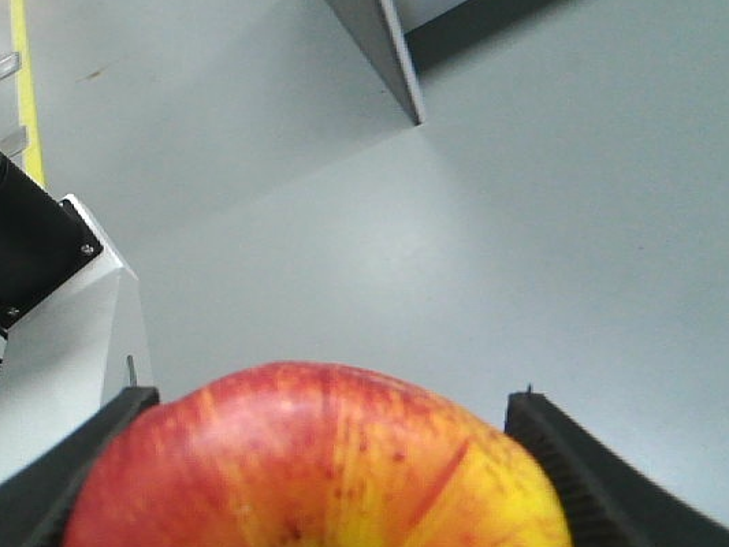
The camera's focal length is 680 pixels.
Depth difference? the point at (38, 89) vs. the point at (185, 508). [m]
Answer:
2.08 meters
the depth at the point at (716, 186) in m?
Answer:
1.24 meters
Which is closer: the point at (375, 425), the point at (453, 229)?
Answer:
the point at (375, 425)
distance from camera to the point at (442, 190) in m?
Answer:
1.43 meters
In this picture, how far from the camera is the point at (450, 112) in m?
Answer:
1.54 meters
